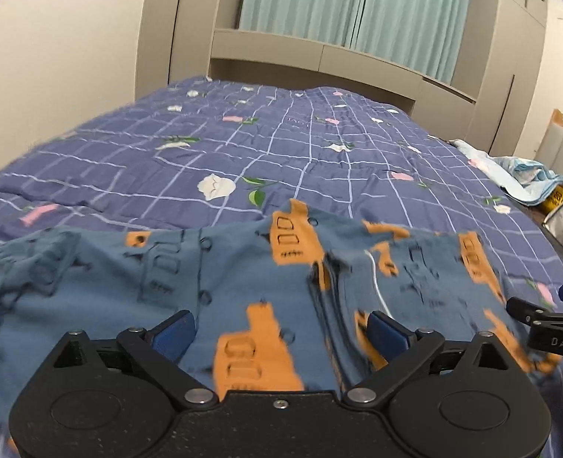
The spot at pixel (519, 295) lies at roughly 0.197 meters from the camera.
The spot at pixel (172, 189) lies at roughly 0.268 meters from the camera.
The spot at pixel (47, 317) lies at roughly 0.106 meters from the camera.
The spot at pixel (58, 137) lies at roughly 0.375 meters from the camera.
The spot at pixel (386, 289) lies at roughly 0.173 meters from the camera.
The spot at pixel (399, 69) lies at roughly 1.444 meters from the camera.
